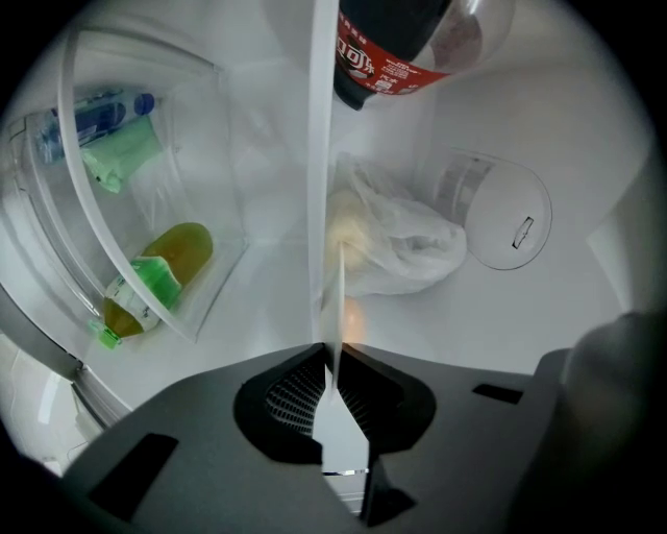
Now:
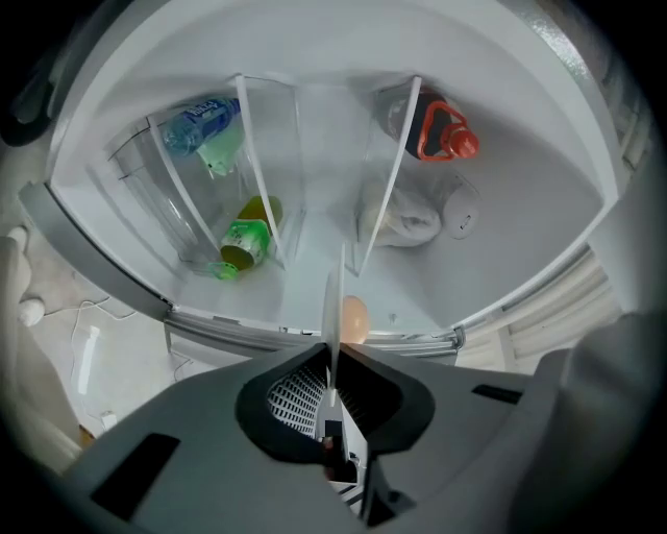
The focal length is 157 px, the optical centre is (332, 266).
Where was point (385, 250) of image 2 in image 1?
[365, 302]
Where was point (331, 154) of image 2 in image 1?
[274, 155]
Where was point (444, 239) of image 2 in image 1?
[473, 271]
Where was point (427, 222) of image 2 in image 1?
[441, 244]
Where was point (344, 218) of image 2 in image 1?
[303, 251]
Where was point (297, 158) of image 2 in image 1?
[228, 165]
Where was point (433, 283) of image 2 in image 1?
[457, 355]
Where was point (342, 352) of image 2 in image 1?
on the gripper
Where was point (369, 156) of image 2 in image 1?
[331, 154]
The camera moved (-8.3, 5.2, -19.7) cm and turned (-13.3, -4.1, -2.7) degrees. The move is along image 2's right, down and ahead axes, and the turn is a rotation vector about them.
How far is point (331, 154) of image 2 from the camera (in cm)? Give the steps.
In image 1: (274, 155)
Lens distortion: too large to triangulate
Estimated depth ≈ 40.9 cm
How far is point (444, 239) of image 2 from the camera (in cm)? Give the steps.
In image 1: (473, 271)
Lens distortion: too large to triangulate
Estimated depth ≈ 35.1 cm
